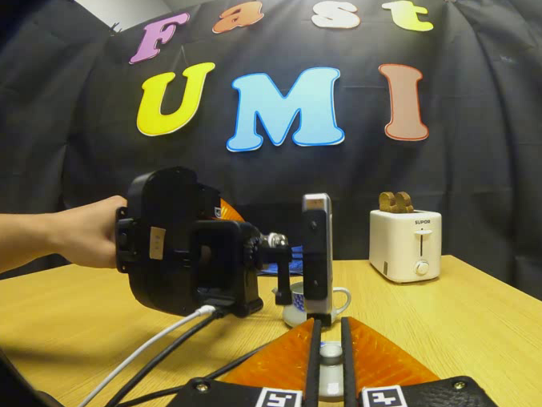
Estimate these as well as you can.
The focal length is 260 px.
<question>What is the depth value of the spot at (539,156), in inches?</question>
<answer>15.3 in.</answer>
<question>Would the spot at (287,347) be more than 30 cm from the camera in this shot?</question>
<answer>No.</answer>
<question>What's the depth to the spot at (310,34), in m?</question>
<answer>0.727 m.</answer>
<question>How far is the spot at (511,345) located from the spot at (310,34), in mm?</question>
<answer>1076 mm.</answer>
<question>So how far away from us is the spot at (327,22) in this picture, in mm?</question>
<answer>716 mm.</answer>
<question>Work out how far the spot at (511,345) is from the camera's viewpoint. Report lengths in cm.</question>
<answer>15.8 cm.</answer>
